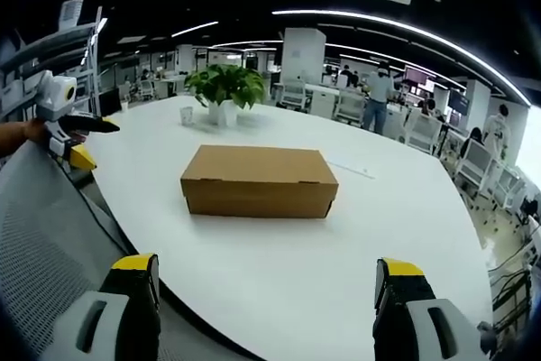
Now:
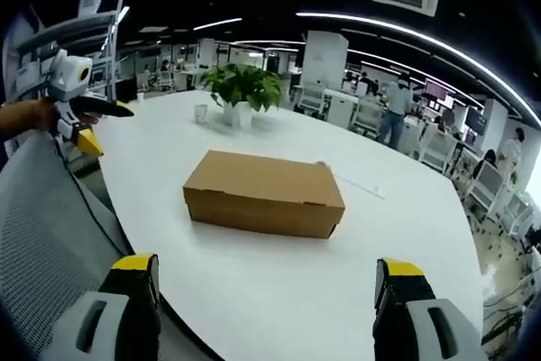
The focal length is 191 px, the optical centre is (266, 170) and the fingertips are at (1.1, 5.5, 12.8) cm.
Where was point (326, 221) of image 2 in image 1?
[322, 199]
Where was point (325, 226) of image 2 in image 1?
[321, 205]
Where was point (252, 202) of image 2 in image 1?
[248, 187]
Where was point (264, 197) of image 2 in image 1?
[260, 180]
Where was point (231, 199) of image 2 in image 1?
[227, 186]
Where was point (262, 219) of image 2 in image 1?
[259, 204]
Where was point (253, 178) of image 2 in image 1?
[247, 165]
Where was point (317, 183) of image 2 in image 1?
[309, 165]
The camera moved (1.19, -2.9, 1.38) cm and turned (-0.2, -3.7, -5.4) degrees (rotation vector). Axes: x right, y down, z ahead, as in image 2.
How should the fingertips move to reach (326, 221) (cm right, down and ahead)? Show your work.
Match in image 1: (322, 199)
Lens distortion: too large to triangulate
Depth by eye ≈ 33.8 cm
Right of the camera ≈ 11.4 cm
Down from the camera ≈ 9.7 cm
Offset = (right, down, depth) - fingertips = (11.4, 9.7, 33.8) - (1.1, 5.5, 12.8) = (10.3, 4.2, 21.0) cm
Between the fingers? no
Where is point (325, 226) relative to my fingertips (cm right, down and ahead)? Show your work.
Match in image 1: (321, 205)
Lens distortion: too large to triangulate
Depth by eye ≈ 34.6 cm
Right of the camera ≈ 11.3 cm
Down from the camera ≈ 11.0 cm
Offset = (right, down, depth) - fingertips = (11.3, 11.0, 34.6) - (1.1, 5.5, 12.8) = (10.2, 5.5, 21.8) cm
Between the fingers? no
